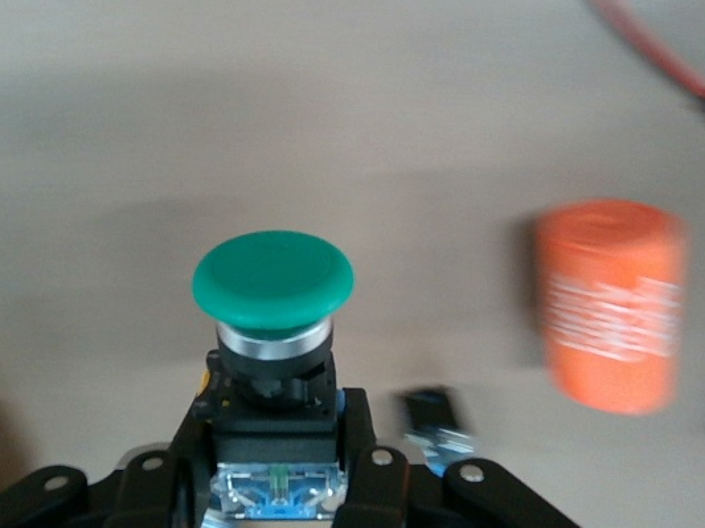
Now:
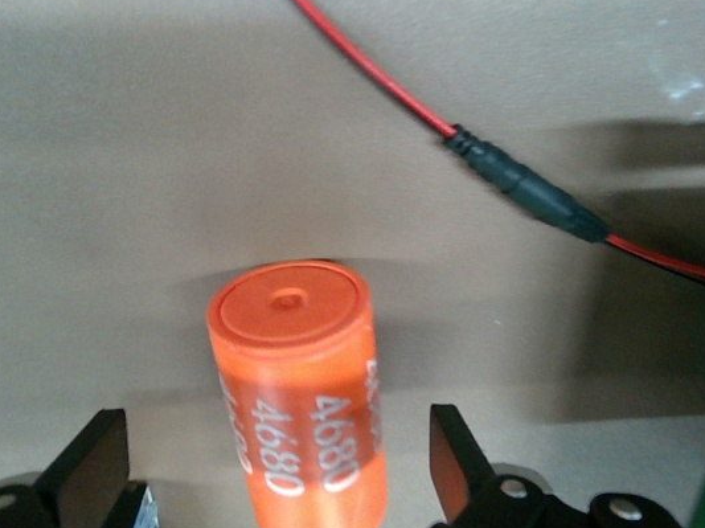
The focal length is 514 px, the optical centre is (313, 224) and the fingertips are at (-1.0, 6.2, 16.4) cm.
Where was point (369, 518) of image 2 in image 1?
[667, 390]
